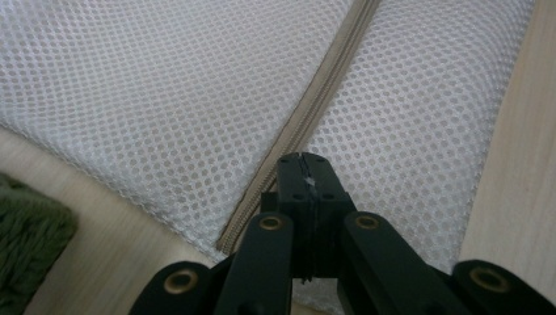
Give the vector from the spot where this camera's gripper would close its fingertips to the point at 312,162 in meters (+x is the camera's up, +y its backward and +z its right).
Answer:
(0.006, 0.019, 0.002)

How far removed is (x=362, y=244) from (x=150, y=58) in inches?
5.04

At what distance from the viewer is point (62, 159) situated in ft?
0.370

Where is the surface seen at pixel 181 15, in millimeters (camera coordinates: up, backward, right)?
(75, -149, -51)

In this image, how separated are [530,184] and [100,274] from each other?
0.170 meters

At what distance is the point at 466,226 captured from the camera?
0.092 m

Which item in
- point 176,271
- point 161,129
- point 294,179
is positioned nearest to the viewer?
point 176,271

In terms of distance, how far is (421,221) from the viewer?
0.092 metres

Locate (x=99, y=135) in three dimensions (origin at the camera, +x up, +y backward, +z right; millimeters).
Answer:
(9, -113, -72)

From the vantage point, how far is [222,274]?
6.0 cm

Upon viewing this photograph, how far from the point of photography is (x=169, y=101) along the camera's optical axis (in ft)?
0.395

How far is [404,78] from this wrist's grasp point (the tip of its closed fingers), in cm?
5.8

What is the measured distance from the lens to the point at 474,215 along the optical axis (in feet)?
0.324

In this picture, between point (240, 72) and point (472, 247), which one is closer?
point (472, 247)

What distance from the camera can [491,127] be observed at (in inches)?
4.08

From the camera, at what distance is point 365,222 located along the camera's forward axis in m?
0.069

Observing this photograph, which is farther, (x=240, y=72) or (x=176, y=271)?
(x=240, y=72)

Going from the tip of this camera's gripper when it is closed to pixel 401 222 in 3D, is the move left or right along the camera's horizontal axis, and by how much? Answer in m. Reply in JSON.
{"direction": "right", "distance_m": 0.031}

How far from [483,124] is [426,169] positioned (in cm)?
2.8

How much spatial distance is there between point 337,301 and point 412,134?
0.207ft

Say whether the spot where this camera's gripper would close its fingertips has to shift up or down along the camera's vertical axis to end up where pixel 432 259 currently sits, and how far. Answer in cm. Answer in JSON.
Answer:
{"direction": "down", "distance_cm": 2.4}

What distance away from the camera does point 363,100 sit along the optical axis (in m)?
0.115

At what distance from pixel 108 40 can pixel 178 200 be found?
0.328 feet

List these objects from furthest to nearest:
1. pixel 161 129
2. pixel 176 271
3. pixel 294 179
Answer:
pixel 161 129
pixel 294 179
pixel 176 271

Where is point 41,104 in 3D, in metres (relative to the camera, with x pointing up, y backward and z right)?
(0.024, -0.125, -0.105)

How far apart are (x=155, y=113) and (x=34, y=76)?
0.067 metres
